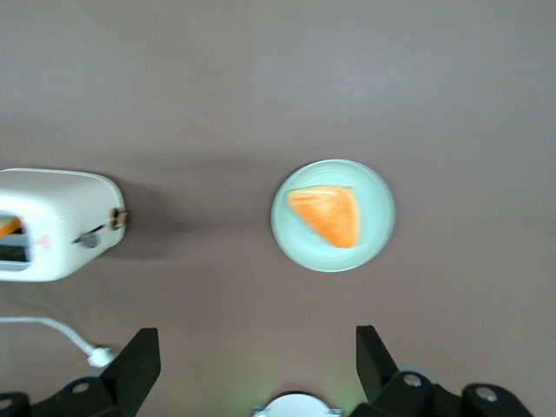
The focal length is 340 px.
Query: For the fingertips to meet the toaster @ x=52, y=218, what sideways, vertical and forward/back shift is required? Use a full sentence.
Result: From the current fingertip position, the toaster @ x=52, y=218 is reached by moving 0.295 m to the left, 0.005 m up and 0.284 m forward.
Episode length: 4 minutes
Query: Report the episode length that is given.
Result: The episode length is 4 minutes.
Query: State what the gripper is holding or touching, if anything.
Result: The gripper isn't holding or touching anything.
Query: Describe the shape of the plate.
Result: Round
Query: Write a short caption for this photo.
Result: A toy slice of toast sits on a pale green plate near a white toaster.
